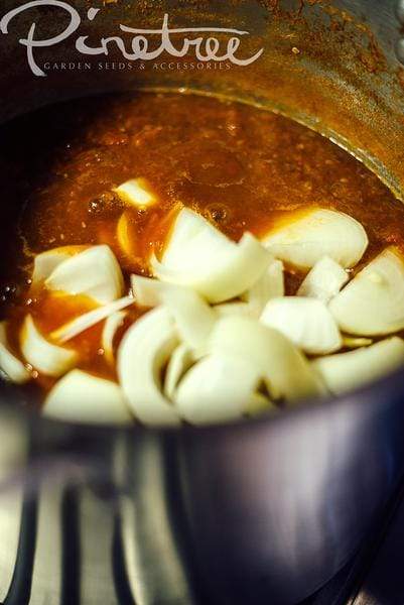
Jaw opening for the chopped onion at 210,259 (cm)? approx. 3.3 centimeters
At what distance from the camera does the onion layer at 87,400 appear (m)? approx. 0.535 meters
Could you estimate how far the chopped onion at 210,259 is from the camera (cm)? approx. 62.3 centimeters
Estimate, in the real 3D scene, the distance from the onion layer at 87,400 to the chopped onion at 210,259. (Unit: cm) approx. 12.2 centimeters
